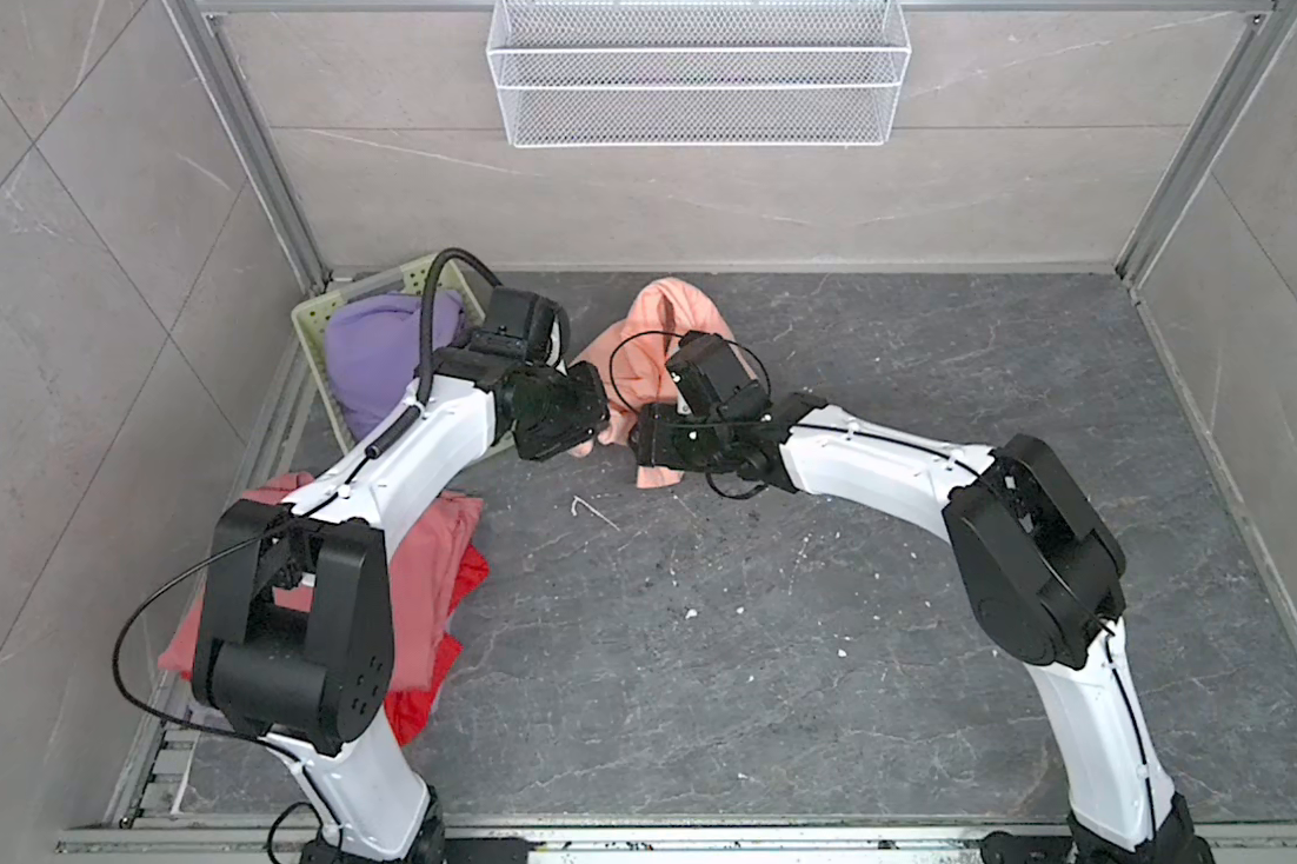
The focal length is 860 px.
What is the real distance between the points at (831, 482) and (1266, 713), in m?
0.548
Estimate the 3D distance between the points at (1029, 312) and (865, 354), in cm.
24.8
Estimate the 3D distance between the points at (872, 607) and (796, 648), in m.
0.096
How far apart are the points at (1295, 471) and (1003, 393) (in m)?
0.320
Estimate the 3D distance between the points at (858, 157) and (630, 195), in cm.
30.7
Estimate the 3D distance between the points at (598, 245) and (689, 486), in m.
0.404
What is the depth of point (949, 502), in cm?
57.5
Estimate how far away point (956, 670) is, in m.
0.875
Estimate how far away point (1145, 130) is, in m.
1.098
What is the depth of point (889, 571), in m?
0.941
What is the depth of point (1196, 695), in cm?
86.2
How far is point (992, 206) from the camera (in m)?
1.183
